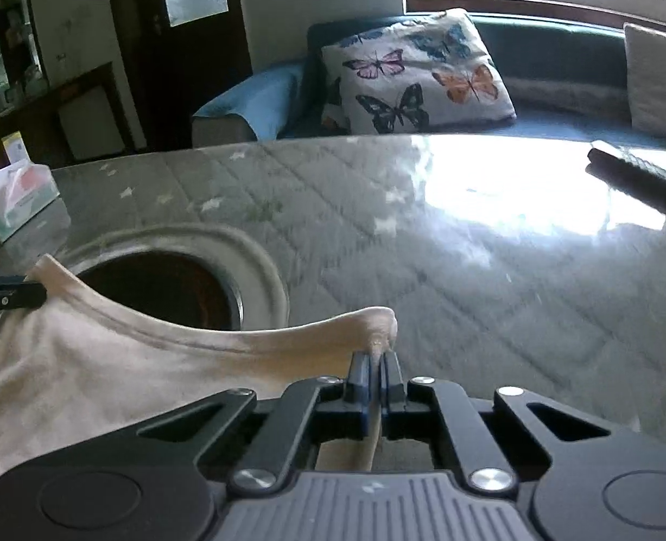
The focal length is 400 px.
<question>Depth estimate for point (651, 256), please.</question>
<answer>20.2 cm from the camera.</answer>
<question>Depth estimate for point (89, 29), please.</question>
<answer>181.5 cm from the camera.</answer>
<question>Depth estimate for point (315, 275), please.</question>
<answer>24.3 cm from the camera.</answer>
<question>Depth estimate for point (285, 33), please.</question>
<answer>167.7 cm from the camera.</answer>
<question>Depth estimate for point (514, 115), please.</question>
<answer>121.6 cm from the camera.</answer>
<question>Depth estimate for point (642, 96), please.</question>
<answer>115.3 cm from the camera.</answer>
